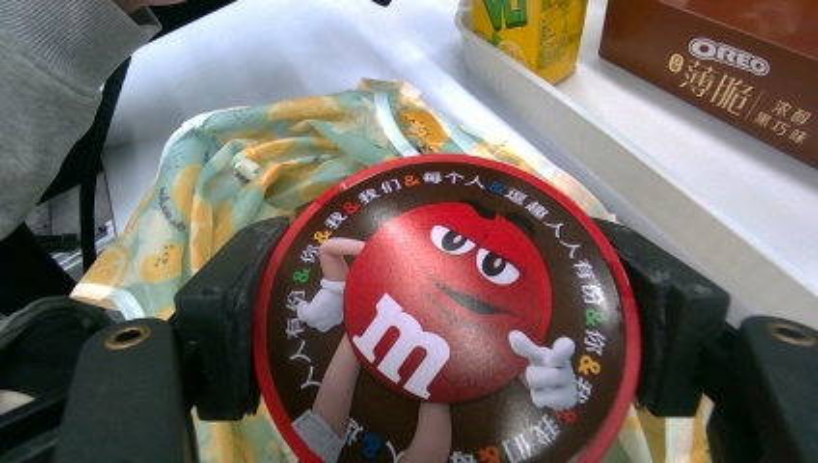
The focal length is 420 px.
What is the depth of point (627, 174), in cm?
21.7
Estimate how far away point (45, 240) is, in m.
1.248
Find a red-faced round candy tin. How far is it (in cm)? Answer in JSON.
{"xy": [446, 323], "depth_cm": 7.3}
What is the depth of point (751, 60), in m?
0.210
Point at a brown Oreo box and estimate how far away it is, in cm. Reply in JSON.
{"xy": [726, 53], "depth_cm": 21.8}
